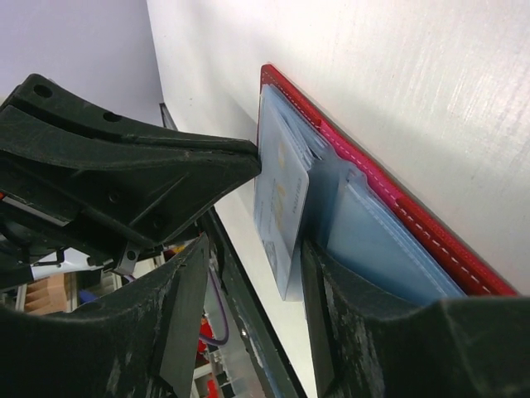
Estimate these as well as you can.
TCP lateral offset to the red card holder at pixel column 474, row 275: right: 5.5 cm
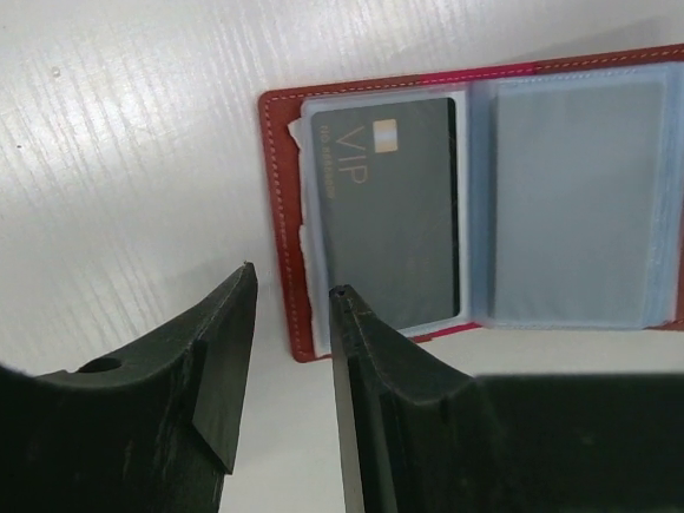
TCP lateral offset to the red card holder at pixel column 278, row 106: left: 0.4 cm
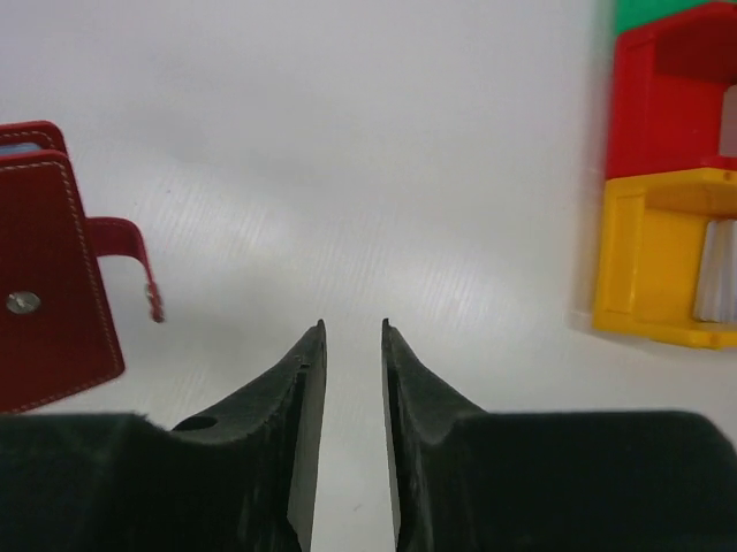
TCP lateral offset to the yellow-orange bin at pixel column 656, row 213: right: 25.1 cm
